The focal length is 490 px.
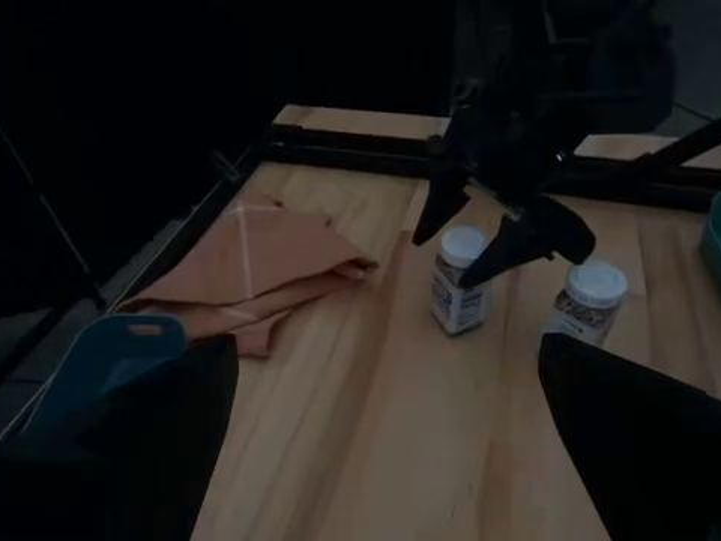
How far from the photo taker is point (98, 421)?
0.209 feet

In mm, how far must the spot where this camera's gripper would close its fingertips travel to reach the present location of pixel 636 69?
318

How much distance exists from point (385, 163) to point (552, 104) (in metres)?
0.370

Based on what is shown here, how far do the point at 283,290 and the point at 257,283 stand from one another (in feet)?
0.108

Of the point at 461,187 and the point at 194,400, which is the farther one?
the point at 461,187

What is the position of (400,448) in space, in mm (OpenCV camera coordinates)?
(33, 150, 410)

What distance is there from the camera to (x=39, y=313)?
1.693 metres

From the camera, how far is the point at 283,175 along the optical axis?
2.373 ft

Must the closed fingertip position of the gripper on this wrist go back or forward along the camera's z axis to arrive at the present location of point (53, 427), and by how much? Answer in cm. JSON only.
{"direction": "back", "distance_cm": 4.7}

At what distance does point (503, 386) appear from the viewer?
1.466 ft

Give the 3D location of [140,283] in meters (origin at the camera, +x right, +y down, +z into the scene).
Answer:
(-0.253, 0.015, 0.551)

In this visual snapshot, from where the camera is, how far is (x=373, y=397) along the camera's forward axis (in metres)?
0.446

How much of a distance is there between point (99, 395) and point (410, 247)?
0.369 metres

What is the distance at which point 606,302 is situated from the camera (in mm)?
380

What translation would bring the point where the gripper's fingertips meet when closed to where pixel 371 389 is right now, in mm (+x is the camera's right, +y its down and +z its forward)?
(3, 91, 343)

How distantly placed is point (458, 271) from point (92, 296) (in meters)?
1.661

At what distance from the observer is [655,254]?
0.560 metres

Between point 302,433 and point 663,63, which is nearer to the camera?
point 663,63

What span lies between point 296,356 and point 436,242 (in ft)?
0.740

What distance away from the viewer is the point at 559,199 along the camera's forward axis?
2.126 ft

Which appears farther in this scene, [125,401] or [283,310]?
[283,310]

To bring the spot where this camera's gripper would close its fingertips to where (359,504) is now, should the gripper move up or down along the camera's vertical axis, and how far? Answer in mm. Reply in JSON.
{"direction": "down", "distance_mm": 164}

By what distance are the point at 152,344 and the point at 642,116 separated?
456 millimetres

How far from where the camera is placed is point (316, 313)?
52.4 cm

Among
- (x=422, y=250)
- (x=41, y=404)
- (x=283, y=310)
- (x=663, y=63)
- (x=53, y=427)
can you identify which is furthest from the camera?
(x=422, y=250)

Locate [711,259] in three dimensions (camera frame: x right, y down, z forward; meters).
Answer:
(0.380, -0.012, 0.532)

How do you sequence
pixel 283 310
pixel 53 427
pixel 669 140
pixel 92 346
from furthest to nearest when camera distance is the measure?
pixel 669 140 → pixel 283 310 → pixel 92 346 → pixel 53 427
